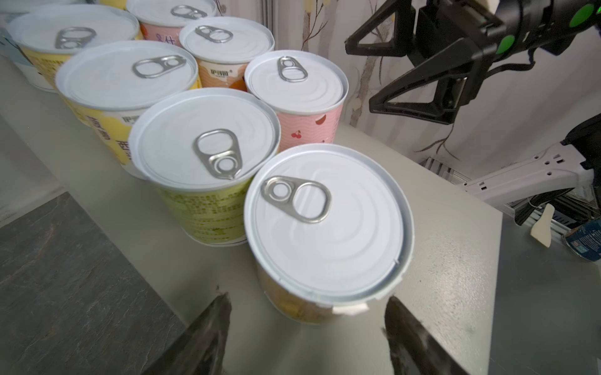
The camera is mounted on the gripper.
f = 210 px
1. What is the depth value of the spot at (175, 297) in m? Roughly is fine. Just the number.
0.12
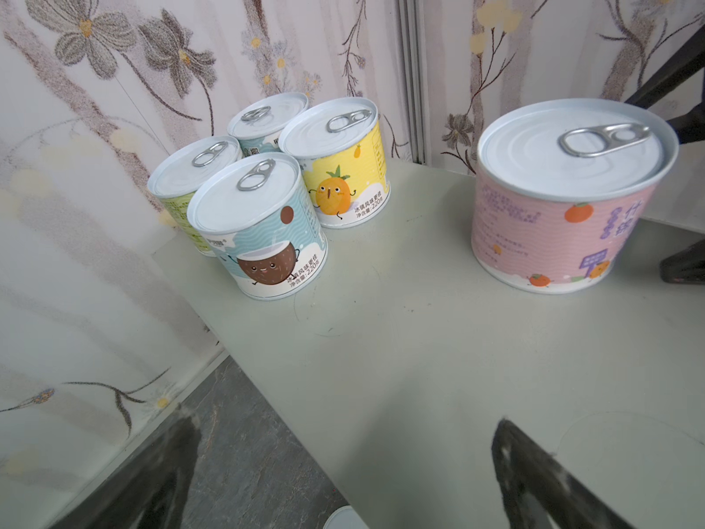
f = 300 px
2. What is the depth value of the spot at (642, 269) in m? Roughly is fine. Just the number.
0.16
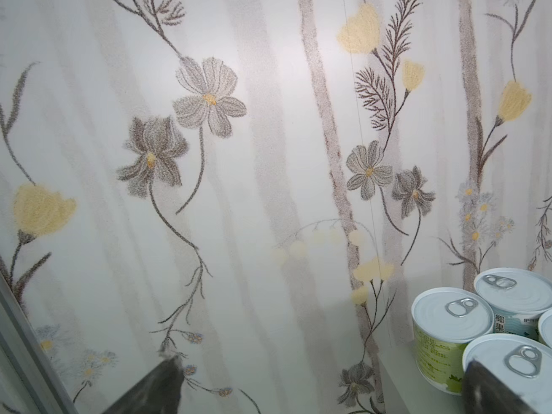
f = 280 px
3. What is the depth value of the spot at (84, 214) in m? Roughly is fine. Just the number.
0.48
